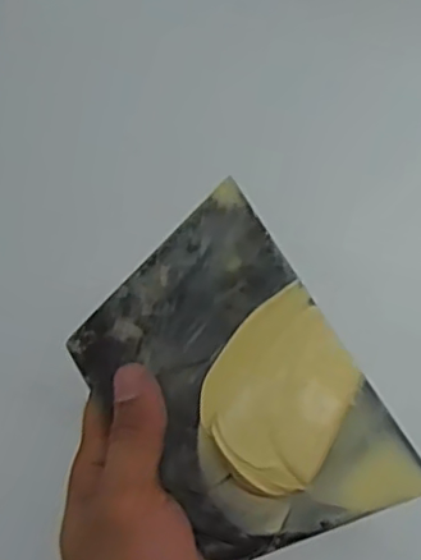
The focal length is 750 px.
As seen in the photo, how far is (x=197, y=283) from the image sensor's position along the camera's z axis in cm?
30.9

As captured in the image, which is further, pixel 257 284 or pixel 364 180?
pixel 364 180

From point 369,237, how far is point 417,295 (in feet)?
0.305

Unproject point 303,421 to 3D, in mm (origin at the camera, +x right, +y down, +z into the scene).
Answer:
(35, 53, 276)

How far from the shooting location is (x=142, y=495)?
26.2cm

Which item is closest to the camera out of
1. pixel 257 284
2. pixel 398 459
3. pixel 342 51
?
pixel 398 459

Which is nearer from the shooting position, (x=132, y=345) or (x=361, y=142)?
(x=132, y=345)

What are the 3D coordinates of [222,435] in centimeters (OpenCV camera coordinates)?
(0.4, 6.0, 28.4)

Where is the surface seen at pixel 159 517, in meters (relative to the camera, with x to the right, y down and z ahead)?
(-0.018, 0.085, 0.261)

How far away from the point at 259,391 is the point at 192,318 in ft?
0.143

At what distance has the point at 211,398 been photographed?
0.292 m

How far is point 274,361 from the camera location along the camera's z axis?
286 millimetres

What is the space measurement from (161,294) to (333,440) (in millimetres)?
93

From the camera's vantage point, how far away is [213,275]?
306 mm

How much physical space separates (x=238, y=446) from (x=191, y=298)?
6.5 centimetres

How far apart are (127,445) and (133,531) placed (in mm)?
35

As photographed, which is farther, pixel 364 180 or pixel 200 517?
pixel 364 180

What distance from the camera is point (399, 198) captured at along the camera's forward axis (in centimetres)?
90.5

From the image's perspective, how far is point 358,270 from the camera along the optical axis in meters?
0.923

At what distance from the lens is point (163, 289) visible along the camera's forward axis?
12.28 inches

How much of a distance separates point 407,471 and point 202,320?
0.100 meters

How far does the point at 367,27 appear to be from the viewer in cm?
86.6

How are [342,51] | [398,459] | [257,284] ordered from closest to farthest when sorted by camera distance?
[398,459] < [257,284] < [342,51]
